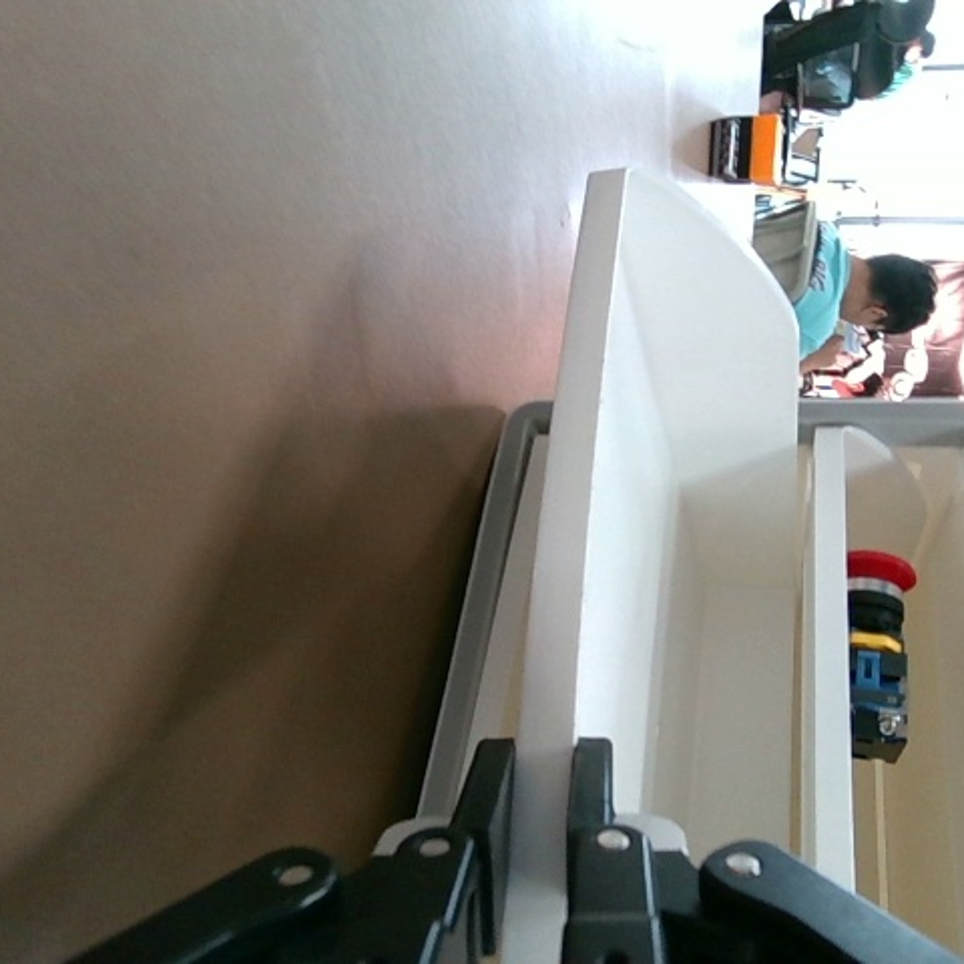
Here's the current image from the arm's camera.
Along its longest axis, how long is the red-capped button? I need it in mm.

83 mm

Jaw opening for the red-capped button? I need it in mm.

22 mm

Depth to the red-capped button, please. I need it in mm.

296 mm

